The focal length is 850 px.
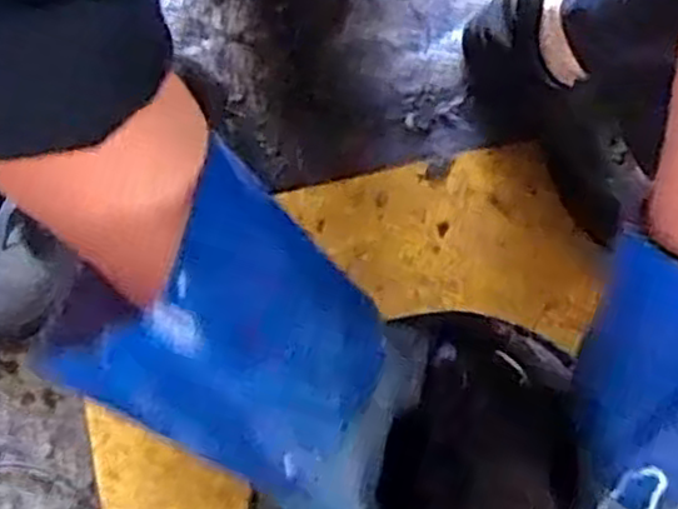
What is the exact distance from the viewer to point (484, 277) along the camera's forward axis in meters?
0.656

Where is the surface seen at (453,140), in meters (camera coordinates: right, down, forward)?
(0.092, -0.092, 0.672)

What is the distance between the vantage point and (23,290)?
25.20 inches

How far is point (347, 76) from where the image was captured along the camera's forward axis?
69.0cm

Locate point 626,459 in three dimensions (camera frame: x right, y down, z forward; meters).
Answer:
(0.118, 0.083, 0.349)

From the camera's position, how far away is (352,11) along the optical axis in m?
0.701

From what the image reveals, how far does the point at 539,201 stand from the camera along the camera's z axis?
66.6 cm

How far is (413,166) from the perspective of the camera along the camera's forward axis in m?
0.671

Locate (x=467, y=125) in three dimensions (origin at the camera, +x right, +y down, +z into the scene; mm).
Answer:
(103, -104, 673)

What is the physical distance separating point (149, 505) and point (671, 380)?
1.402ft

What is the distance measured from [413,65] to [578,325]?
9.66 inches

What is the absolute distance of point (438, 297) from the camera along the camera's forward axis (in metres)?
0.655

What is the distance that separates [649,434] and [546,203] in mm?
347

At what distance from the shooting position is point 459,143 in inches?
26.41

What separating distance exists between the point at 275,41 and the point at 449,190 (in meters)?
0.187

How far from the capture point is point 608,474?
356mm
